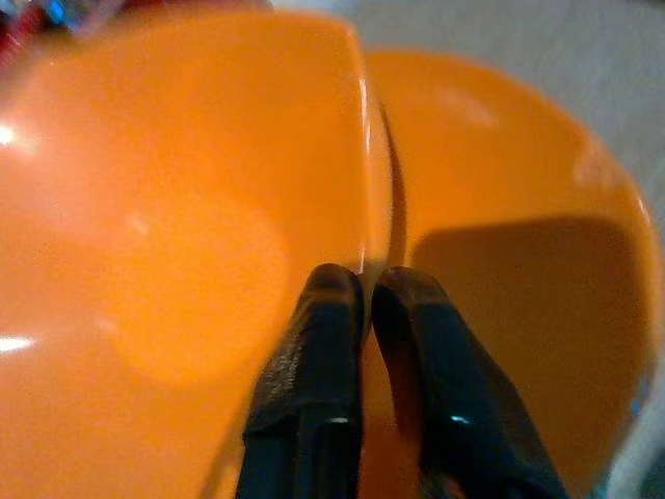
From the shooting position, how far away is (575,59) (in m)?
0.140

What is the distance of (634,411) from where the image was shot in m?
0.087

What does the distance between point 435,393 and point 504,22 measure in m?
0.157

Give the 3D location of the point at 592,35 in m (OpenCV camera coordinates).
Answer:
(0.084, -0.071, 0.140)

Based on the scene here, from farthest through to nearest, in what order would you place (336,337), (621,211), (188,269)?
1. (188,269)
2. (621,211)
3. (336,337)

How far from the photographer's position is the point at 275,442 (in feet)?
0.195

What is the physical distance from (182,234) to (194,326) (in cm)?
4.1

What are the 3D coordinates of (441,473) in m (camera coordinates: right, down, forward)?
(0.015, 0.032, 0.061)

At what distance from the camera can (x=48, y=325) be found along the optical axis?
0.177m

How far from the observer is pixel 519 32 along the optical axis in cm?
15.7

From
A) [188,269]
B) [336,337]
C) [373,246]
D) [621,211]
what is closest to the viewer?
[336,337]

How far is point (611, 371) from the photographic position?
89mm

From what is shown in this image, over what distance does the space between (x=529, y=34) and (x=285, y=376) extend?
15.4 cm

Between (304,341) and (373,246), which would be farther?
(373,246)

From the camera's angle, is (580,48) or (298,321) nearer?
(298,321)

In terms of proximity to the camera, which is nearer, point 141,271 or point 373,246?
point 373,246

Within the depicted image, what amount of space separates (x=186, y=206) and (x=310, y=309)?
0.411 feet

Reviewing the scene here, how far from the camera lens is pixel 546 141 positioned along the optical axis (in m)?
0.116

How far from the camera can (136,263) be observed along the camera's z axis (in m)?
0.183

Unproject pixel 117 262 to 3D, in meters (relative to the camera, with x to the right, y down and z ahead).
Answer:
(-0.097, 0.006, 0.185)

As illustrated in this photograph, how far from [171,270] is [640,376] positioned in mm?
159

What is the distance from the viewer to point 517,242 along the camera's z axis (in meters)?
0.113

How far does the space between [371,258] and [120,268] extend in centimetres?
12.1
